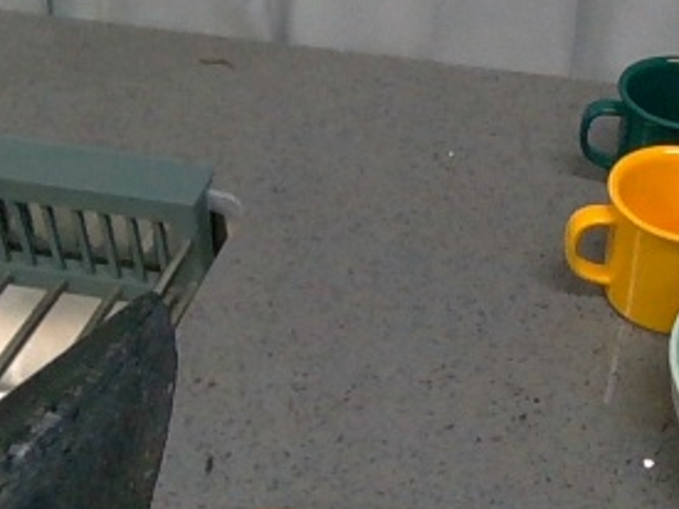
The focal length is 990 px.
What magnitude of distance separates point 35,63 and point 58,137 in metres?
0.10

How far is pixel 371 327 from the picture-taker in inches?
19.56

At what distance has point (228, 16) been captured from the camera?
0.72 meters

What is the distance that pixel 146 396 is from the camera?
9.7 centimetres

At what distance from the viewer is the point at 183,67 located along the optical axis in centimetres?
70.5

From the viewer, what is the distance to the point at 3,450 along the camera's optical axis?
0.263ft

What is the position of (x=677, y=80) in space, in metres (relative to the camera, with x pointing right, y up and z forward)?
(0.199, 0.102, 0.556)

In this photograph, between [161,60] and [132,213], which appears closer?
[132,213]

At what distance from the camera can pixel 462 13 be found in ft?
2.19

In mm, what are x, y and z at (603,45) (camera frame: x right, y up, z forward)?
(183, 144, 658)

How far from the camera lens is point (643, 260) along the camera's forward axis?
458mm

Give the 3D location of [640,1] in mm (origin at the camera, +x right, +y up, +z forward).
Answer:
(201, 169, 628)

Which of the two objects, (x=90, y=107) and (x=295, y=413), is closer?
(x=295, y=413)

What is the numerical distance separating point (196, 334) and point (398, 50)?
29.5cm

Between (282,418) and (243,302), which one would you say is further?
(243,302)

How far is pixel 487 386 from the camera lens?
463 millimetres

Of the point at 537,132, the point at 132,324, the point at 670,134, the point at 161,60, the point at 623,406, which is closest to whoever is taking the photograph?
the point at 132,324

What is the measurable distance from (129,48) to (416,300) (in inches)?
13.24

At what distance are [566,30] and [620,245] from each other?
24.0 cm

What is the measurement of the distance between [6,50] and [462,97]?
12.95 inches

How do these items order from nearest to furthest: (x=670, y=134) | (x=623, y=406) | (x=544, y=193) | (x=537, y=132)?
(x=623, y=406) → (x=670, y=134) → (x=544, y=193) → (x=537, y=132)

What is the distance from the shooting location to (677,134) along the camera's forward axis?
19.63 inches
